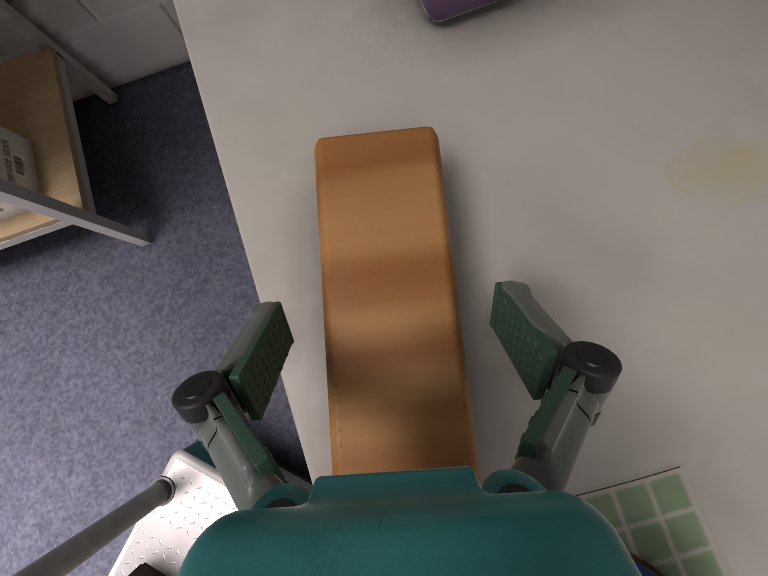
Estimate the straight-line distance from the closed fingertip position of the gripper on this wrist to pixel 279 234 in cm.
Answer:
10.2

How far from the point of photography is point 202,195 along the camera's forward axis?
1.18 metres

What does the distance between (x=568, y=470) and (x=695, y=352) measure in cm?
17.1

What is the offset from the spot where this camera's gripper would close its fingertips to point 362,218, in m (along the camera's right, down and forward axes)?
(-0.013, -0.046, 0.006)

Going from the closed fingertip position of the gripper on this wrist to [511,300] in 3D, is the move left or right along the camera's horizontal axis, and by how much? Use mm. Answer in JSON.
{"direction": "right", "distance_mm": 49}

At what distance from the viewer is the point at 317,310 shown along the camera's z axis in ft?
0.60

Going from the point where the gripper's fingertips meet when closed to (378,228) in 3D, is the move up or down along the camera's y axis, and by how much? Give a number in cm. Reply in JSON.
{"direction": "up", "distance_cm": 4.0}

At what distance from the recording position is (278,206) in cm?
19.3

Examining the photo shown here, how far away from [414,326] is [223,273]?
1186 millimetres

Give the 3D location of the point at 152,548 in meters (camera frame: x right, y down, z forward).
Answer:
(-0.627, 0.706, 0.780)

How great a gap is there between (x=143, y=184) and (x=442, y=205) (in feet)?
4.99

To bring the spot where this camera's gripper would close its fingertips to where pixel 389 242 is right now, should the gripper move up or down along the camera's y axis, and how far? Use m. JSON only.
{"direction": "up", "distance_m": 0.033}

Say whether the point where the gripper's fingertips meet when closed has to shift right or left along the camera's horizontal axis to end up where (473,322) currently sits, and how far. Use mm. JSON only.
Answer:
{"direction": "right", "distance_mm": 53}

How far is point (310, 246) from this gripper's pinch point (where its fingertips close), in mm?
83

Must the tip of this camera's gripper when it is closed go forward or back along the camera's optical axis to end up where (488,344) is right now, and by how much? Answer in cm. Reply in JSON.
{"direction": "forward", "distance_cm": 3.9}

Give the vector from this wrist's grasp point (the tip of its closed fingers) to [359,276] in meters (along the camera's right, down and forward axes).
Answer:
(-0.014, -0.017, 0.002)

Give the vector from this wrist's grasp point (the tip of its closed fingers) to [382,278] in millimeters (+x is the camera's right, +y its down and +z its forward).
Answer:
(-3, -16, 1)

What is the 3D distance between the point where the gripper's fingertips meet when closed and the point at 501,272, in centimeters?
8.7

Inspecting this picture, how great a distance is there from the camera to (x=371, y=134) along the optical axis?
5.81 inches

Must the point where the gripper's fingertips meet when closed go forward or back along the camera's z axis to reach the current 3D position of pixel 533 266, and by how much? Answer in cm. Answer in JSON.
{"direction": "forward", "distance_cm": 4.5}
